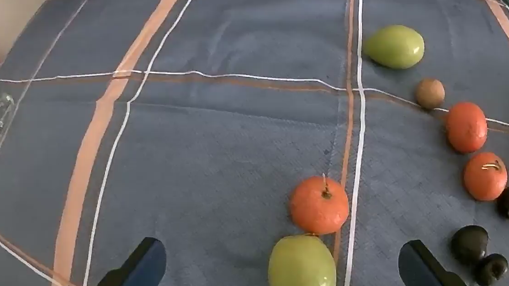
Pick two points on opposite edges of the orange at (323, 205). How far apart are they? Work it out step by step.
Physical size ≈ 3.5 cm
Endpoints: (288, 205), (348, 205)
Size in pixels = 348 - 288 = 60 px
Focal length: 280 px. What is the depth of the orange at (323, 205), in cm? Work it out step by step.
Depth = focal length · physical size / size in pixels = 280 · 3.5 / 60 = 16.3 cm
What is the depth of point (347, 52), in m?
0.232
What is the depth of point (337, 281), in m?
0.161
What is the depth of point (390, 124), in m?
0.202
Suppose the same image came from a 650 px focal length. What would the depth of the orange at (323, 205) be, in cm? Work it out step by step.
Depth = focal length · physical size / size in pixels = 650 · 3.5 / 60 = 37.9 cm
